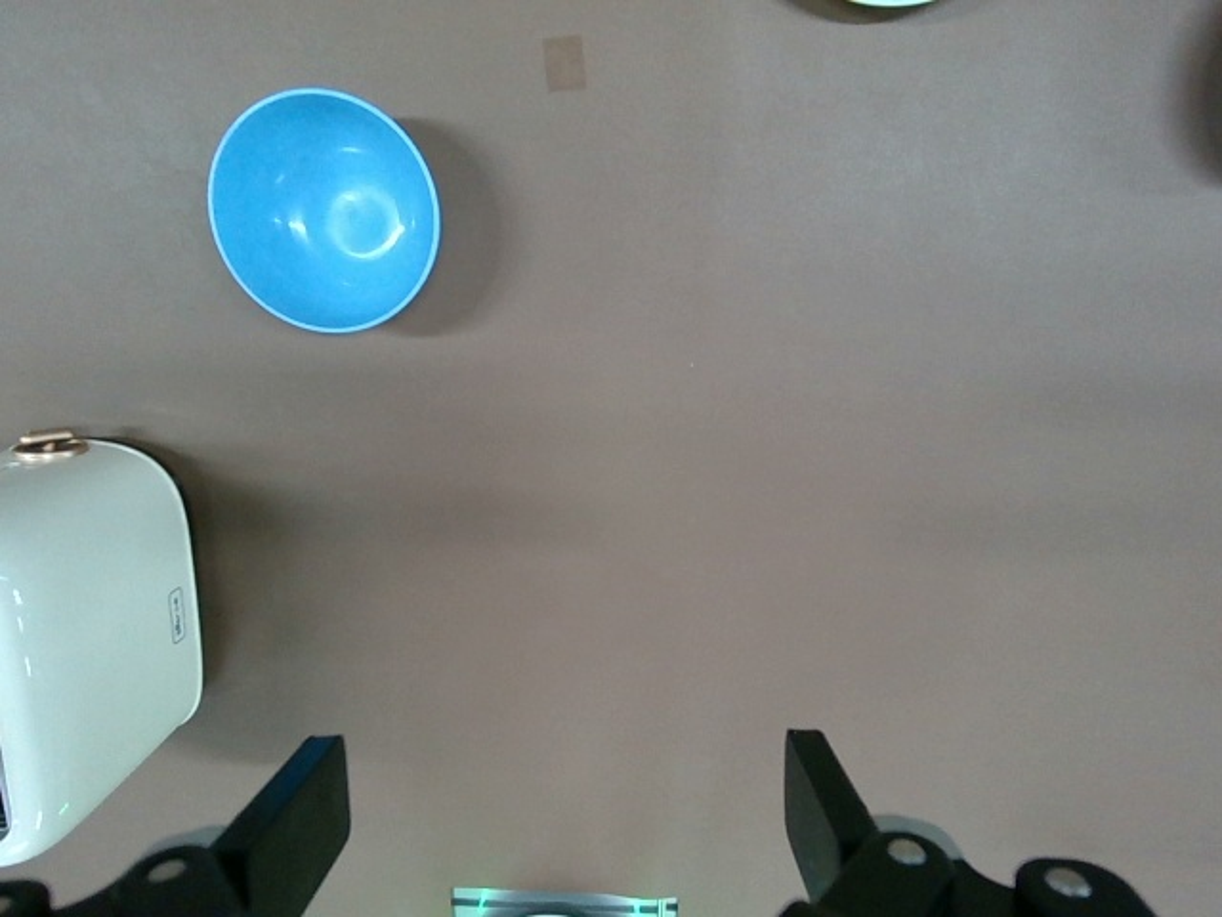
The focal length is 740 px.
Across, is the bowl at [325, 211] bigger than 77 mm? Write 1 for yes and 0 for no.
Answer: 1
